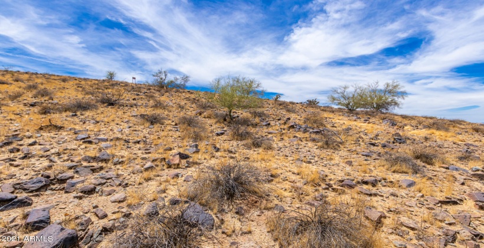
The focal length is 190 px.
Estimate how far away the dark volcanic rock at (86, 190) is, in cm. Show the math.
Edges: (78, 190), (95, 189)
True size ≈ 37.6 cm
Size in the image = √((95 - 78)² + (190 - 189)²) = 17 px
Depth = focal length · true size / size in the image = 190 · 37.6 / 17 = 420.2 cm
